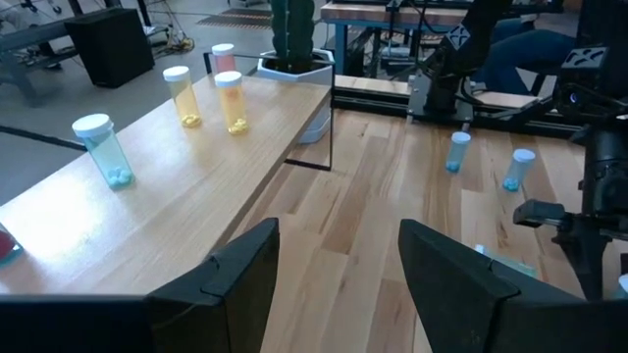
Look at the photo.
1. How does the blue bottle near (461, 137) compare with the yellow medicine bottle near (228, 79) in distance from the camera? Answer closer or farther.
farther
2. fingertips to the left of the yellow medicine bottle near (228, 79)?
Nope.
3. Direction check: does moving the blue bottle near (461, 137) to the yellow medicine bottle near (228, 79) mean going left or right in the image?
left
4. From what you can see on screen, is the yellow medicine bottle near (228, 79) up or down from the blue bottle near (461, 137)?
up
